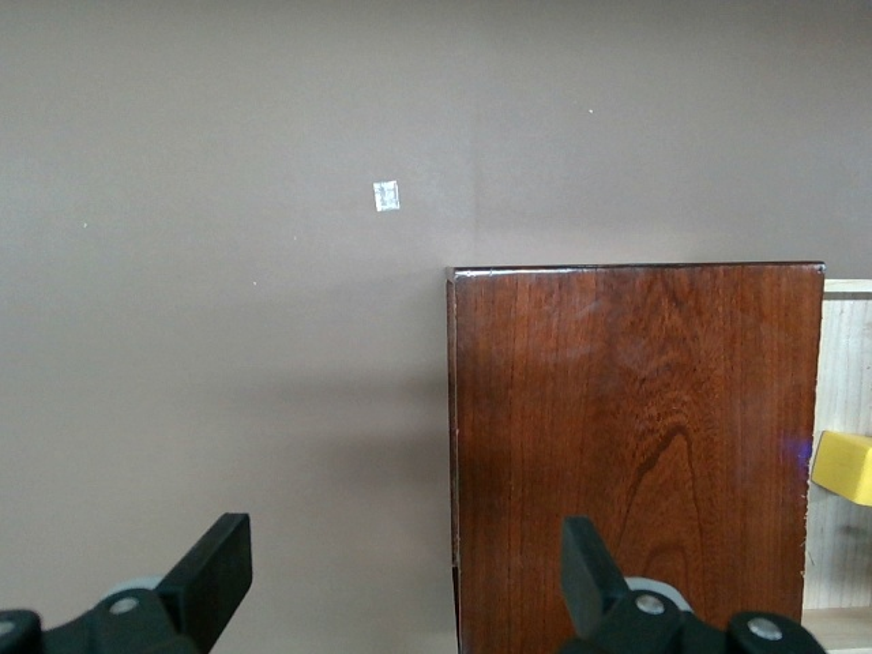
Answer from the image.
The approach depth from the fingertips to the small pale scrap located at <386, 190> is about 400 millimetres.
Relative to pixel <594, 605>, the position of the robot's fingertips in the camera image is higher.
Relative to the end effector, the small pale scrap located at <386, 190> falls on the left.
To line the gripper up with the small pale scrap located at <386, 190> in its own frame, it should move 46 millimetres to the left and 176 millimetres up.
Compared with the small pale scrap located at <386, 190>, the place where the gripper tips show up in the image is lower.
